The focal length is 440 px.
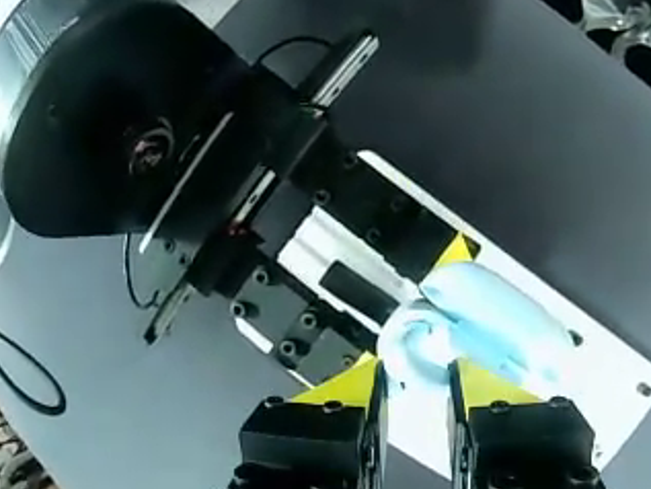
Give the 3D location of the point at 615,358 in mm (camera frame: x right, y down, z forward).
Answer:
(204, 90, 259)

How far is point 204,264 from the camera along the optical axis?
14.0 cm

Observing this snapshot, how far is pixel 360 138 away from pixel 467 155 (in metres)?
0.077

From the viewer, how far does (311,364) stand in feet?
0.451

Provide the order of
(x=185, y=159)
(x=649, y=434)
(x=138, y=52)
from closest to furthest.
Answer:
(x=138, y=52), (x=185, y=159), (x=649, y=434)

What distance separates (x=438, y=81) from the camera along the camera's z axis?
0.959 ft

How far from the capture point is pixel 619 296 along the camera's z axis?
0.871ft

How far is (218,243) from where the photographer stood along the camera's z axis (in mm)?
140

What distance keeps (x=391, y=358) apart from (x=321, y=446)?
0.123 ft

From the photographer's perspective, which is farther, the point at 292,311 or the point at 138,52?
the point at 292,311

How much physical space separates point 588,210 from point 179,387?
0.344 metres

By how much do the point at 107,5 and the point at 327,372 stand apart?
118 millimetres

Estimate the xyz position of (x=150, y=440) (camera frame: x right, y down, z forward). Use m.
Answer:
(-0.163, 0.172, 0.337)

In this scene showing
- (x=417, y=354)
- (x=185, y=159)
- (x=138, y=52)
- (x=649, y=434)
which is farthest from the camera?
(x=649, y=434)

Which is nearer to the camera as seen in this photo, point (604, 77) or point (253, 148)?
point (253, 148)

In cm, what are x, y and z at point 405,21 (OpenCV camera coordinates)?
(5.5, -17.0, 29.7)

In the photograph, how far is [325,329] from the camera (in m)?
0.135

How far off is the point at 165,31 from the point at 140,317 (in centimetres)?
29.2

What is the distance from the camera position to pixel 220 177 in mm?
134

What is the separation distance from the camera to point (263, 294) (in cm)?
14.1

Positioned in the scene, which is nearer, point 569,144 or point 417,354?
point 417,354

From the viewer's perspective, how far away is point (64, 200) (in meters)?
0.098

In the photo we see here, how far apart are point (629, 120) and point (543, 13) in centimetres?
11.1
